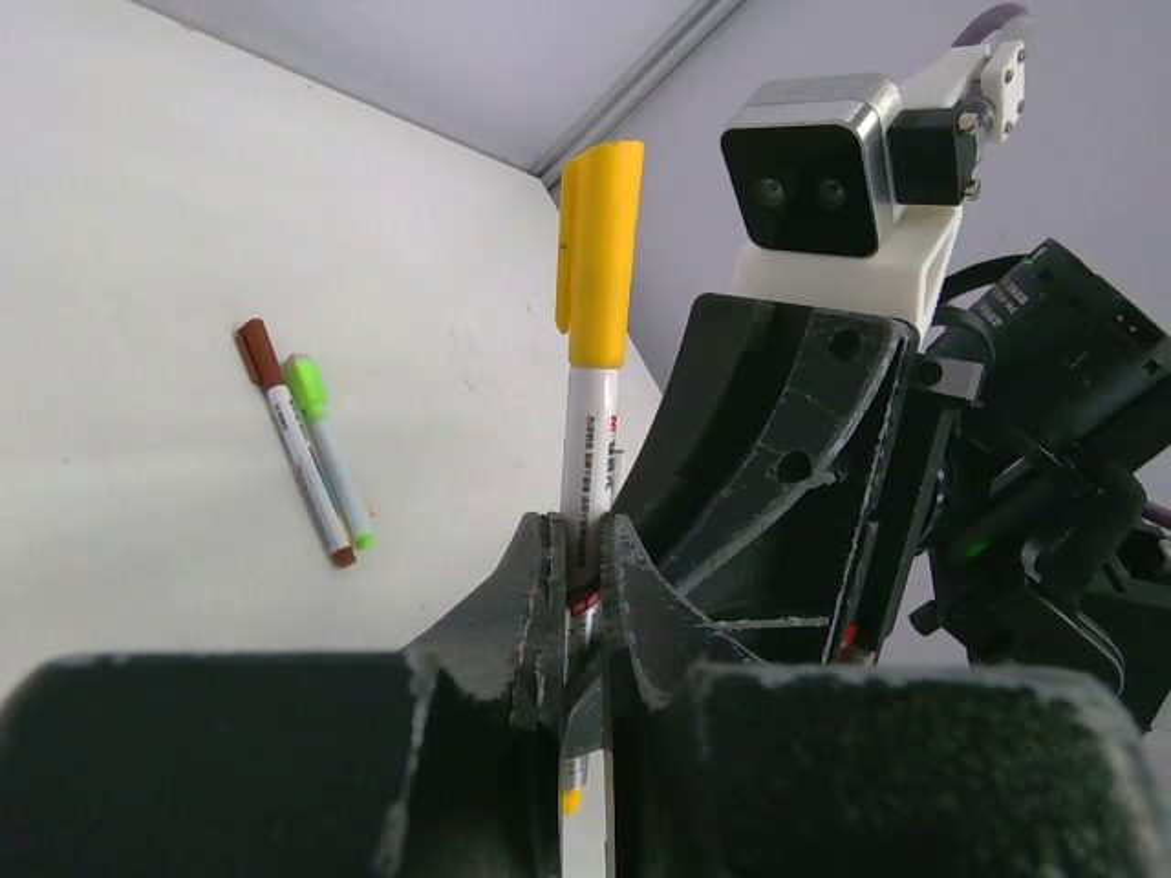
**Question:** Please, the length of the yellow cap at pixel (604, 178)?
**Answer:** 1.6 inches.

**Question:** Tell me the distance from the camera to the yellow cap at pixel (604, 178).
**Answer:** 5.1 inches.

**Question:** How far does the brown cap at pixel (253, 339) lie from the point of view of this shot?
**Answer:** 14.6 inches.

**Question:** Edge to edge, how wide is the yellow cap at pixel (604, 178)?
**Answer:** 0.5 inches.

